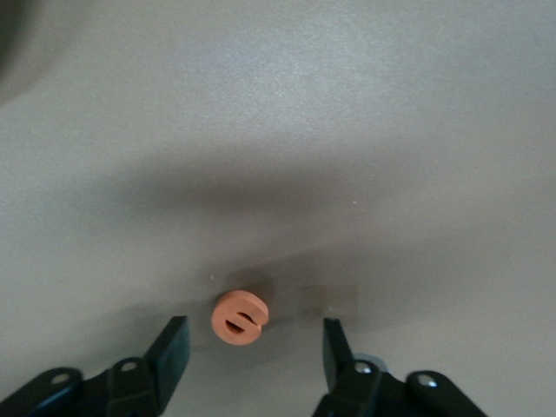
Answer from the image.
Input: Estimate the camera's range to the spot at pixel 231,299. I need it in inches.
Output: It's 6.2 inches away.
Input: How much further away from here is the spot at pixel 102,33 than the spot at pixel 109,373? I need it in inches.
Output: 1.2 inches, approximately.
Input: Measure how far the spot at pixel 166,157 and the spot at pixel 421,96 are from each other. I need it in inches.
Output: It comes to 4.6 inches.
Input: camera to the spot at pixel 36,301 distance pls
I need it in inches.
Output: About 6.5 inches from the camera.
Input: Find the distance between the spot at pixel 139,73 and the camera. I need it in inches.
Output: The spot at pixel 139,73 sits about 5.7 inches away.
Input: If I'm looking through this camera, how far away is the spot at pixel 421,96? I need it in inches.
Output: About 5.8 inches from the camera.
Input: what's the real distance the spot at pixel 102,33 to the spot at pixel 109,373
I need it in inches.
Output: My estimate is 5.3 inches.
